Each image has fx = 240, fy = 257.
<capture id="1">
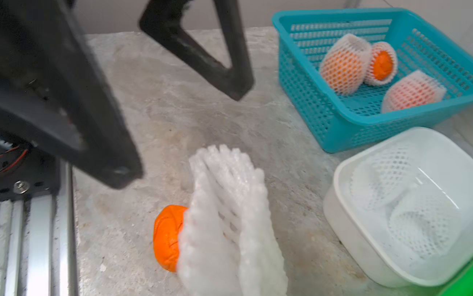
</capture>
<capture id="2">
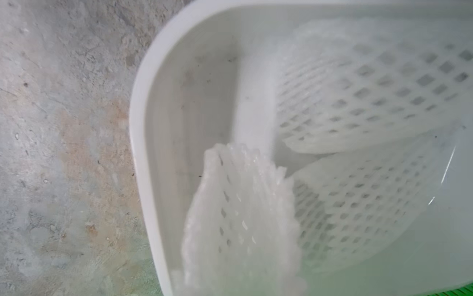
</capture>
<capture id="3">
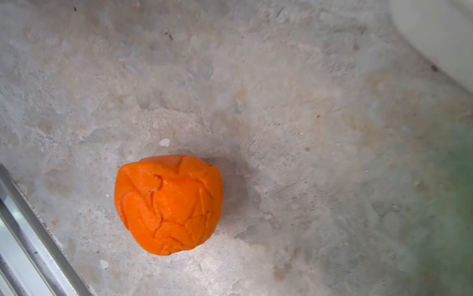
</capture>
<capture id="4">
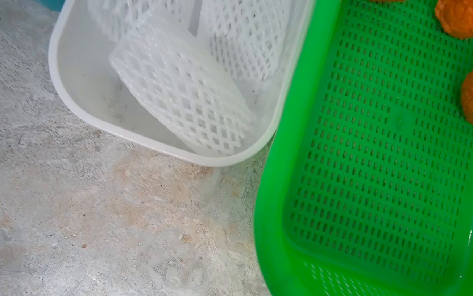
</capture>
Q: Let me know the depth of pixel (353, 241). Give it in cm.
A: approximately 22.6 centimetres
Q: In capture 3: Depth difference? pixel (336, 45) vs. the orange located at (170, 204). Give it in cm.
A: approximately 5.8 centimetres
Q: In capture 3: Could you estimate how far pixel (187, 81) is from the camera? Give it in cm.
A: approximately 22.1 centimetres
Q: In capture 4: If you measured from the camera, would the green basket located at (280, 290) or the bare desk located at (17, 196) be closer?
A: the green basket
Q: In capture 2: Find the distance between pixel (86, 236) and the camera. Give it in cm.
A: approximately 17.6 centimetres
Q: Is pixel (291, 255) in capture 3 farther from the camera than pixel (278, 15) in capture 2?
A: yes
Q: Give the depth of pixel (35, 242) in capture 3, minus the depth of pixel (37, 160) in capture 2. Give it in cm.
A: 5.9 centimetres
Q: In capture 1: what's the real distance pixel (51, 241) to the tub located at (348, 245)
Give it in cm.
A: approximately 36.7 centimetres
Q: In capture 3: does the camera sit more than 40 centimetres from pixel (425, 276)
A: no
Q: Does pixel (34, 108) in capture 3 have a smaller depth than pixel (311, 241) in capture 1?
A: yes
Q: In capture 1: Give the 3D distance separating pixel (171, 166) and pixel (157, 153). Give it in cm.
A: approximately 3.3 centimetres
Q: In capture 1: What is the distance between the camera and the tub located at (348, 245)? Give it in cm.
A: approximately 30.4 centimetres
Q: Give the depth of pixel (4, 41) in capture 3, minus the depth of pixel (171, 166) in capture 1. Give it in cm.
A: -11.5 centimetres
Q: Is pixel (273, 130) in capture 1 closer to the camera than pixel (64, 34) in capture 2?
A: no
